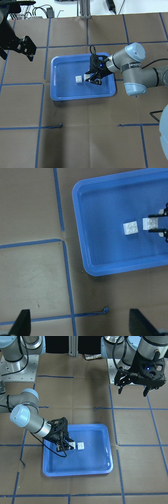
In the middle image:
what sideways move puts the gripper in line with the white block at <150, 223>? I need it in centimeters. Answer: Just about 20.7 cm to the right.
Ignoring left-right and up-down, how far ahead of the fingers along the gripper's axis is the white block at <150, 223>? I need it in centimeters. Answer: 28.3 cm more.
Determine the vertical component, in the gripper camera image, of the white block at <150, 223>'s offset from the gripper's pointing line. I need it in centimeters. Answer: Nudge it 10.6 cm up.
